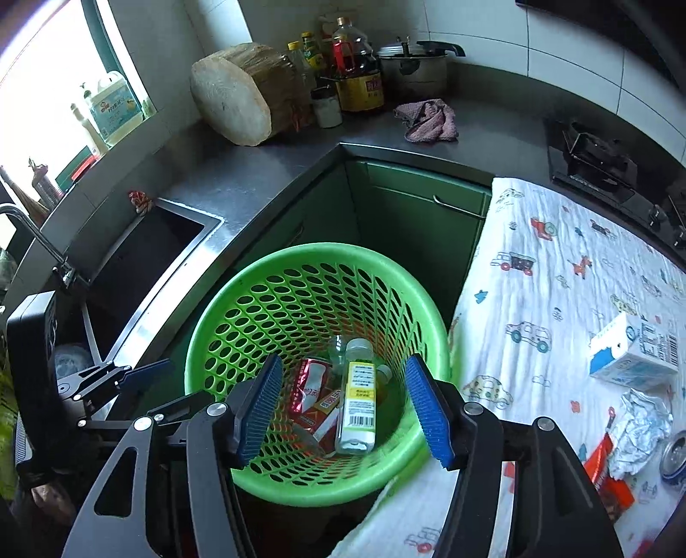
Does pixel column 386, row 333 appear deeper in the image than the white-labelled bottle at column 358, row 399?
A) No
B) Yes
B
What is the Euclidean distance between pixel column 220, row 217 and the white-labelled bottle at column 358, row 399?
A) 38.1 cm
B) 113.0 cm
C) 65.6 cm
A
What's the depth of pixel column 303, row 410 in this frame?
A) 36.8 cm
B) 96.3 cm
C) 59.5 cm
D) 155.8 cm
A
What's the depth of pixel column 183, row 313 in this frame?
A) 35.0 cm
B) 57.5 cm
A
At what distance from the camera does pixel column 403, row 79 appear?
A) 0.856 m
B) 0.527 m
B
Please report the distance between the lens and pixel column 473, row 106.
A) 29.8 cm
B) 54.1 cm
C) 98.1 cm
B
